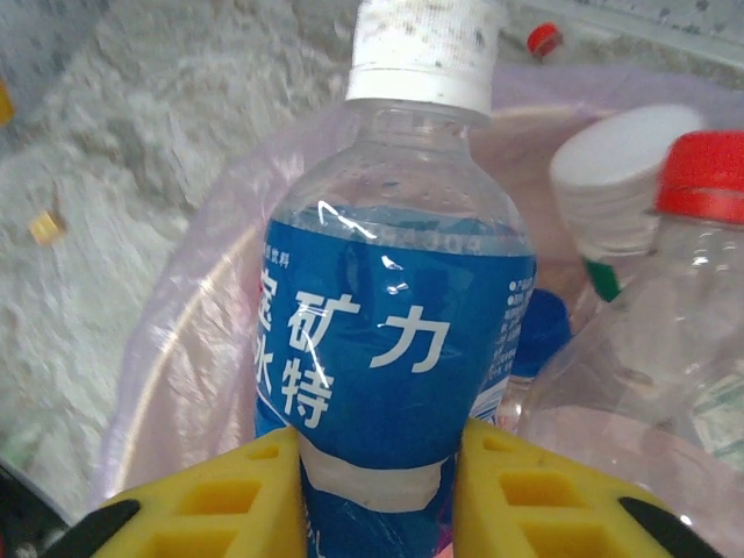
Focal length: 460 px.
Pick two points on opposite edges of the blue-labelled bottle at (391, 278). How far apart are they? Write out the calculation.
Real size ≈ 5.4 cm
Opposite edges: (262, 273), (533, 284)
Size in the image = √((533 − 262)² + (284 − 273)²) = 271 px
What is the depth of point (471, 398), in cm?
8.6
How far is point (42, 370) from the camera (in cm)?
49.9
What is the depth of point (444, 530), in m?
0.091
